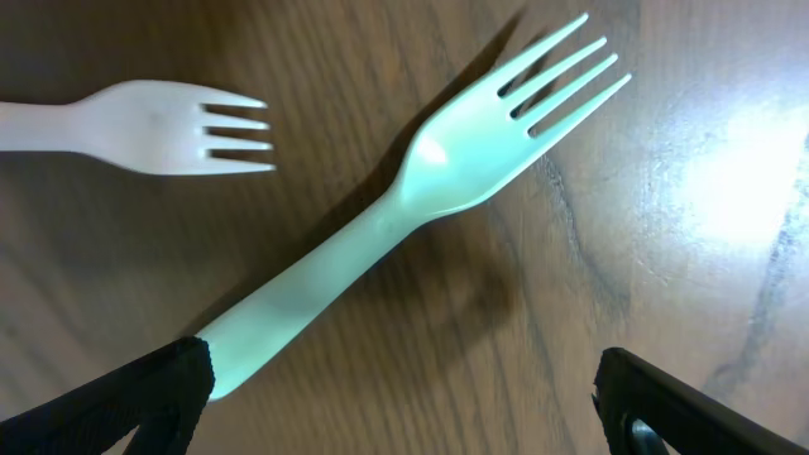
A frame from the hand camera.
[INFO] axial distance tip to the white plastic utensil @ (135, 125): 4.5 centimetres
[INFO] vertical fingertip jog to the white plastic utensil @ (135, 125) in wrist frame: up: 4.9 centimetres
[INFO] the white plastic utensil @ (135, 125) side relative to gripper (left/right): left
